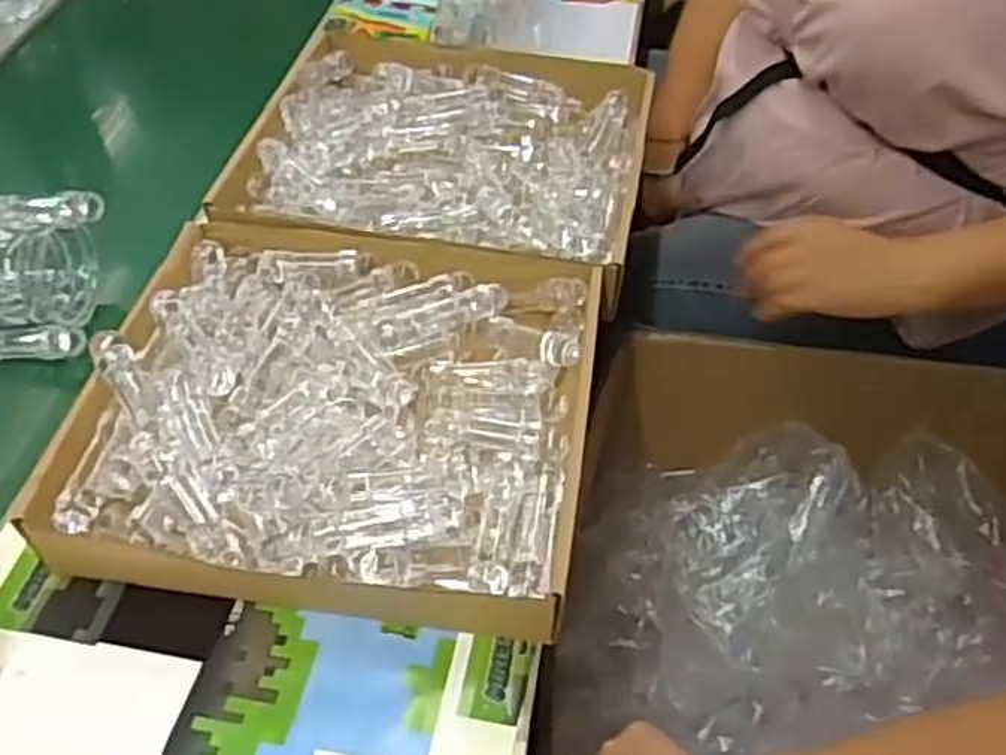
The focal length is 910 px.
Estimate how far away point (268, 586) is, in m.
0.56
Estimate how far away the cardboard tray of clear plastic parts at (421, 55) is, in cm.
77.3
